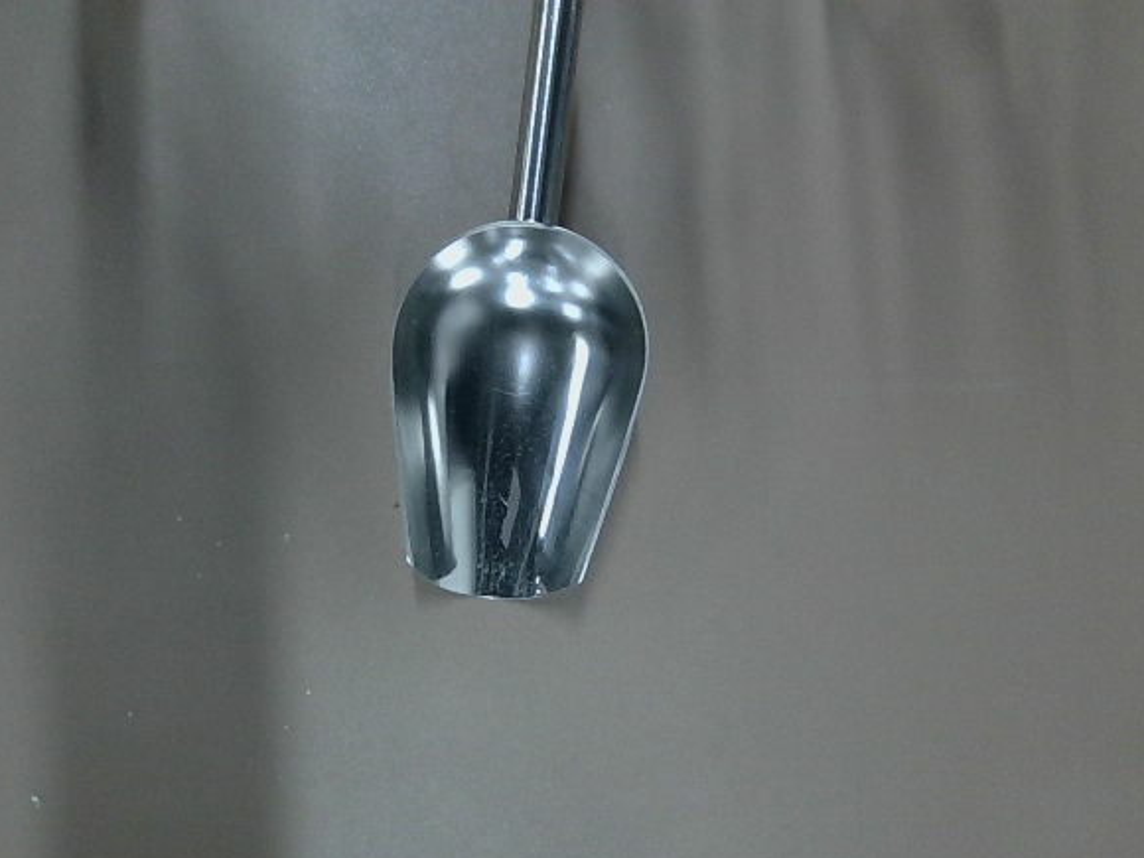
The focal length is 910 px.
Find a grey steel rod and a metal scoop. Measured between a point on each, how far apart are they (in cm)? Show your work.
Grey steel rod: pixel (547, 139), depth ≈ 33.8 cm
Metal scoop: pixel (521, 326), depth ≈ 34.0 cm
Difference across the image ≈ 7.0 cm
Depth difference = 34.0 - 33.8 = 0.2 cm
Straight-line distance = √(difference across the image² + depth difference²) = √(7.0² + 0.2²) = 7.0 cm
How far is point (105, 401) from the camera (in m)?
0.37
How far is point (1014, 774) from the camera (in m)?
0.39
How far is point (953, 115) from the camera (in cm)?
39.9
